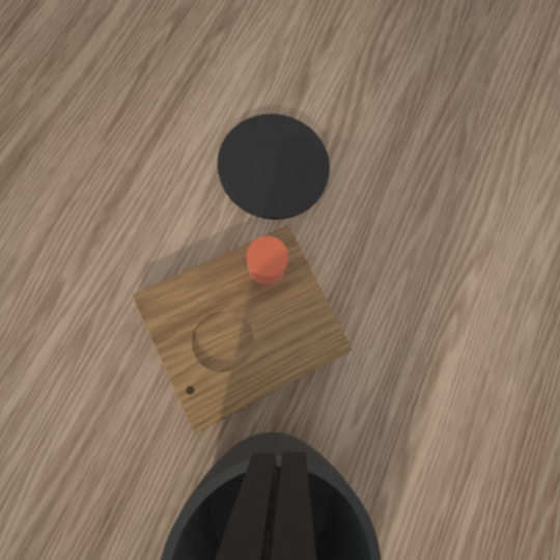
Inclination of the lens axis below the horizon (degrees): 79°
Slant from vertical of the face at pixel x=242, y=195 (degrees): 90°
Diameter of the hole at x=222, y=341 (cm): 4 cm
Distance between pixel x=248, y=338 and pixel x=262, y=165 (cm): 13 cm
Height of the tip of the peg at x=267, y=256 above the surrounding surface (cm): 3 cm
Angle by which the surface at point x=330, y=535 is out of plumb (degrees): 7°
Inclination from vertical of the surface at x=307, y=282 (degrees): 90°
